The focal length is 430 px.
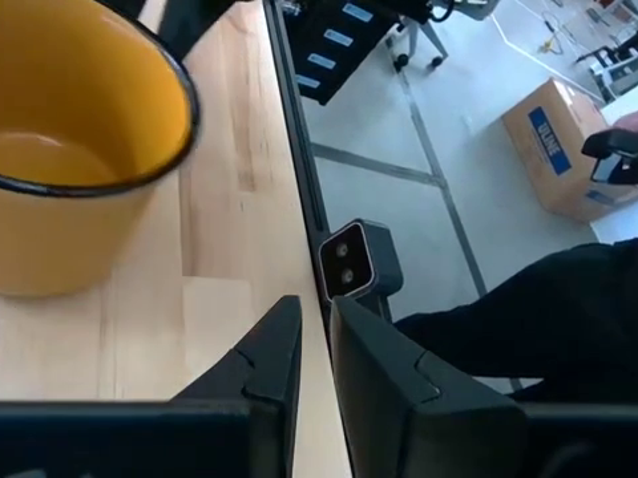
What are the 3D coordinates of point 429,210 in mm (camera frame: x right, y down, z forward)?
(522, -136, 2101)

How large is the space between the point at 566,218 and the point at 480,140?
0.81m

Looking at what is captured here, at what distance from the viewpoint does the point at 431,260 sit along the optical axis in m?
1.92

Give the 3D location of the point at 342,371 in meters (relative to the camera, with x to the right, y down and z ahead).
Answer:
(0.005, 0.028, 0.091)

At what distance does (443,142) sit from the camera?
2.51 m

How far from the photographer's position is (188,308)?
239 millimetres

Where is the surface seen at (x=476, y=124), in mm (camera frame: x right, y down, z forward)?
(1015, -747, 2890)

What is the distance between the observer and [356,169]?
192.7 cm

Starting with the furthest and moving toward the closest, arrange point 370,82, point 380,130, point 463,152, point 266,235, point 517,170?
point 517,170 > point 463,152 > point 370,82 > point 380,130 > point 266,235

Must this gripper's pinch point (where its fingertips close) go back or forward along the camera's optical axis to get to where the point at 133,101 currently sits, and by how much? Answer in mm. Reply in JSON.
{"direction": "forward", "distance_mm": 79}

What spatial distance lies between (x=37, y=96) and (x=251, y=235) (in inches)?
5.70

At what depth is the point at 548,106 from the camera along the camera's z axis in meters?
2.90

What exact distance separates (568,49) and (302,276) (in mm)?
5501

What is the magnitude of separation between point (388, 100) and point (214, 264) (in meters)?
2.31

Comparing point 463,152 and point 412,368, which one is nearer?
point 412,368

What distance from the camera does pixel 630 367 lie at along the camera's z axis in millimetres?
523

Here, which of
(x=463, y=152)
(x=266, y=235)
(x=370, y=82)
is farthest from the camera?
(x=463, y=152)

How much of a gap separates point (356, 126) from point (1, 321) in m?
2.02

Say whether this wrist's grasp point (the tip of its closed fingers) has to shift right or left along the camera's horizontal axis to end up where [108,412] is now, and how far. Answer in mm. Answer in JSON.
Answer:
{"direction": "left", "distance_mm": 18}

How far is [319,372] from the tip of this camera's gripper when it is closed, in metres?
0.17

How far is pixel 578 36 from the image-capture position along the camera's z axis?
4839 mm

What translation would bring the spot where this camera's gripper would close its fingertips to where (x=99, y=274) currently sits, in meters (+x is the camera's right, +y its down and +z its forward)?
(-0.112, -0.002, 0.099)

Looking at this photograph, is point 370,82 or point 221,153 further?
point 370,82

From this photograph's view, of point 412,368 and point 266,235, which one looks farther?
point 266,235

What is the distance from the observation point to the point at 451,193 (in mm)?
2289

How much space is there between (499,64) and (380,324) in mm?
4154

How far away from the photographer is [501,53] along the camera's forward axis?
12.693 feet
